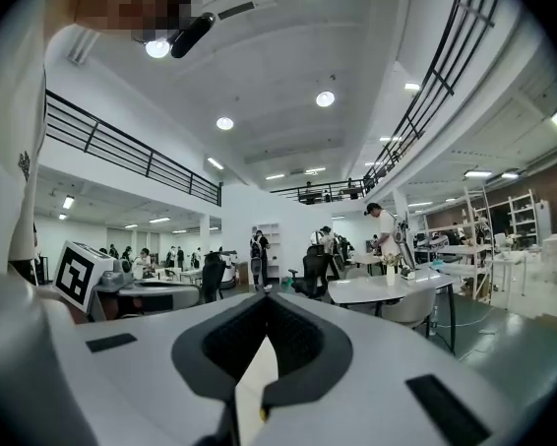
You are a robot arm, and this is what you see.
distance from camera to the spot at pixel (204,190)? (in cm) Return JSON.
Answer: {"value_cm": 490.3}
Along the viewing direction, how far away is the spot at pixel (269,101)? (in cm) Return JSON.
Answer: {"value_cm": 440.2}
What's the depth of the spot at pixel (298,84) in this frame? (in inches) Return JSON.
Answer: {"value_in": 147.3}
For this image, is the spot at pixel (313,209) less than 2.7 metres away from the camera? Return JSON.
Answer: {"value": false}
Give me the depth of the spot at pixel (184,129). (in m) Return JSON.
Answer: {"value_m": 3.978}
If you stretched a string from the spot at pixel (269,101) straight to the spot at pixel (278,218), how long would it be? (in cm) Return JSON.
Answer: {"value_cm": 417.1}
